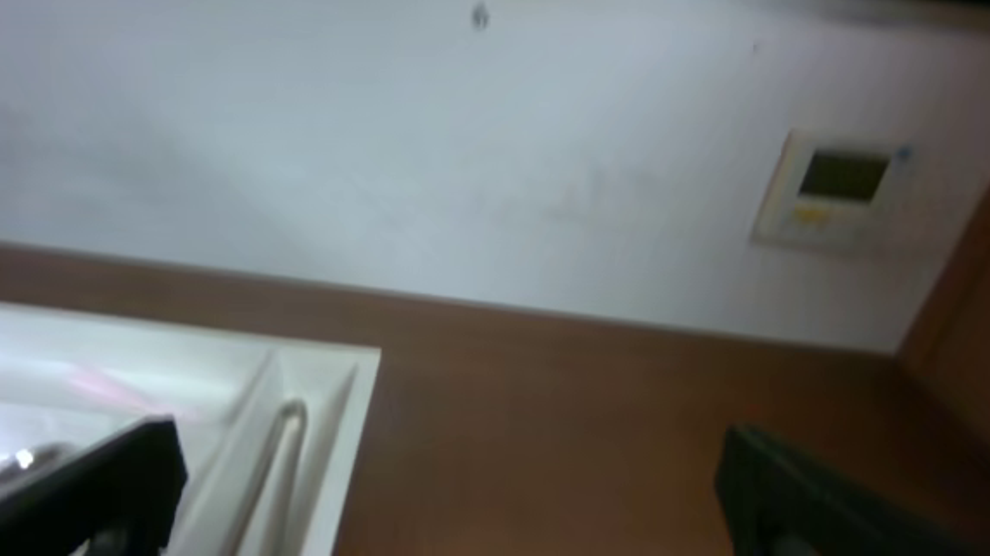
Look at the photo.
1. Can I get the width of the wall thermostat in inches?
approximately 5.4 in
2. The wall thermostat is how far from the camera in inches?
approximately 23.5 in
